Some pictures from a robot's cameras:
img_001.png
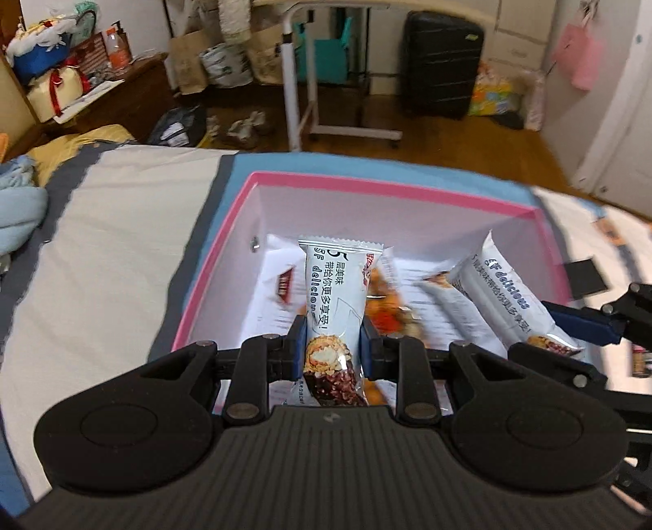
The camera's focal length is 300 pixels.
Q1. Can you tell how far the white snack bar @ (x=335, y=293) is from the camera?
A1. 144 mm

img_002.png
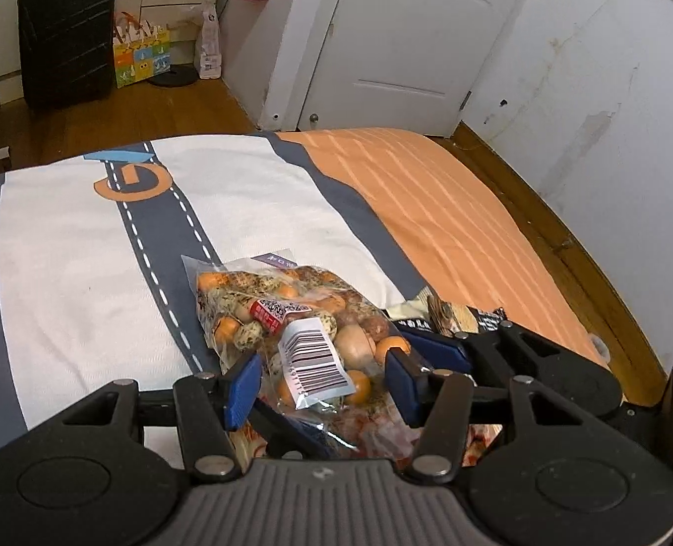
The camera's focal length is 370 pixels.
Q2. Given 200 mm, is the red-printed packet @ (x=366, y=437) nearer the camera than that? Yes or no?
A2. yes

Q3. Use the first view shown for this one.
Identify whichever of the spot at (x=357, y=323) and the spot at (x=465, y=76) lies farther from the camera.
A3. the spot at (x=465, y=76)

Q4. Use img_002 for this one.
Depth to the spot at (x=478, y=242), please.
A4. 379 mm

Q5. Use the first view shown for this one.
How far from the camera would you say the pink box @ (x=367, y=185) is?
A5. 264 mm

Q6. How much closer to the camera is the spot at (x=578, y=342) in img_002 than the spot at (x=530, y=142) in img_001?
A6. 924 mm

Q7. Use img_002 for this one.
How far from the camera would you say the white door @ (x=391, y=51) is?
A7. 1131 mm

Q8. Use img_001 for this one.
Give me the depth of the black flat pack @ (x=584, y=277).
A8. 302 mm

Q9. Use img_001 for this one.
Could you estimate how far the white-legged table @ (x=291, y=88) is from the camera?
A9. 737 mm

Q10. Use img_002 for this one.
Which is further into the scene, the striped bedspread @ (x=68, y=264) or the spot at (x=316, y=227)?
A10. the spot at (x=316, y=227)

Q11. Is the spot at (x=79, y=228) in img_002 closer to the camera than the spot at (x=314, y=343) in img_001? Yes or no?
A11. no

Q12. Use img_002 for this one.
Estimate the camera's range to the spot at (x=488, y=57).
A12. 1330 mm

